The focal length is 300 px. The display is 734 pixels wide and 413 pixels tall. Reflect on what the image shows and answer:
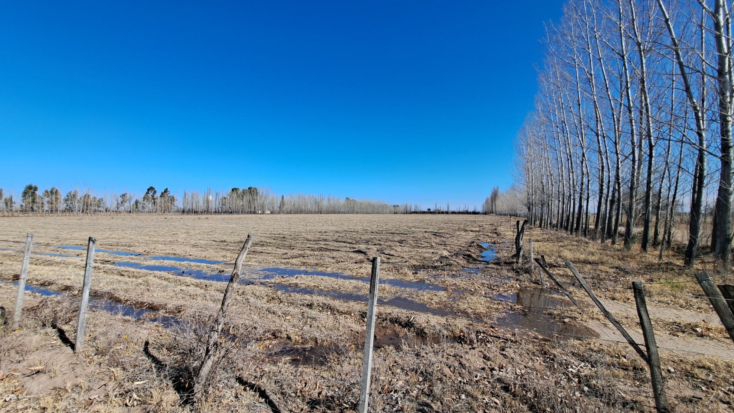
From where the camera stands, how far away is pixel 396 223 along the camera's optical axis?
165ft

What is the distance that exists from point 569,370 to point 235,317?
5.85 meters

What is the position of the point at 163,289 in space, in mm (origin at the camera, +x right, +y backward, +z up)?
(-5647, -8203, -2299)

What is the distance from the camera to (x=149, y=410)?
3301mm

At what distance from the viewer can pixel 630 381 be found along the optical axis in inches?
154

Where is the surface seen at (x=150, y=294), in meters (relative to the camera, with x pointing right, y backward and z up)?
(-5.67, -7.72, -2.29)

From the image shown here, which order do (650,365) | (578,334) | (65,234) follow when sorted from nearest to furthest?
1. (650,365)
2. (578,334)
3. (65,234)

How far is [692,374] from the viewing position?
160 inches

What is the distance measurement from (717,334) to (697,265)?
6774 mm

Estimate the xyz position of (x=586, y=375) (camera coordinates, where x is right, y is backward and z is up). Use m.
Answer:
(3.02, -4.08, -2.33)

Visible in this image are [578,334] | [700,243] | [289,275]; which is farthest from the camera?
[700,243]

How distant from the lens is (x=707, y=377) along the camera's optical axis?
3.99 metres

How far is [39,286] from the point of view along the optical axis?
27.6 feet

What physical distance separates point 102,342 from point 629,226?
64.9ft

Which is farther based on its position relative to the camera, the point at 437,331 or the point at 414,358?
the point at 437,331

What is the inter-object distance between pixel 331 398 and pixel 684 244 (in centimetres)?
2173

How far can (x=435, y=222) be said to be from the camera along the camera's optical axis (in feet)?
175

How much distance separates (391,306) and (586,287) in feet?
14.0

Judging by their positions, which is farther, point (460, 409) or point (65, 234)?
point (65, 234)

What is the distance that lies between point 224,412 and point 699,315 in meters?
9.39

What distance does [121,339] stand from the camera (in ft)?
15.9

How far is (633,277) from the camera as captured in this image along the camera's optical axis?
9.58m

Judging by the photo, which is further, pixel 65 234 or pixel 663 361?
pixel 65 234
